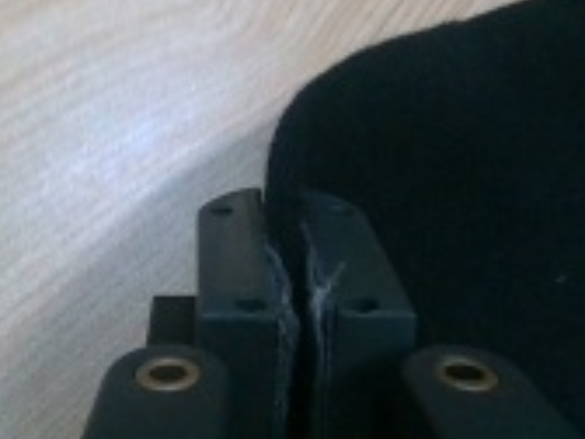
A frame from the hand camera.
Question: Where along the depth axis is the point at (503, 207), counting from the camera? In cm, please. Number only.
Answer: 14.1

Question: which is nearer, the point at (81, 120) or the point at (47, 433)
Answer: point at (47, 433)

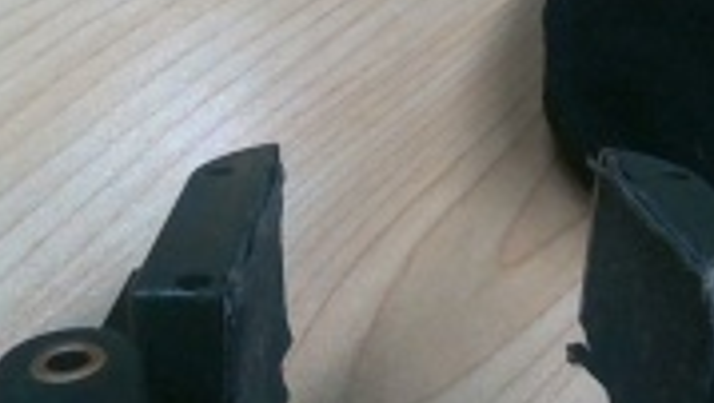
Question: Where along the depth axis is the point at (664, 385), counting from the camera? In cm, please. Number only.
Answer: 8.3

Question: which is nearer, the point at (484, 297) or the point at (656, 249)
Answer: point at (656, 249)

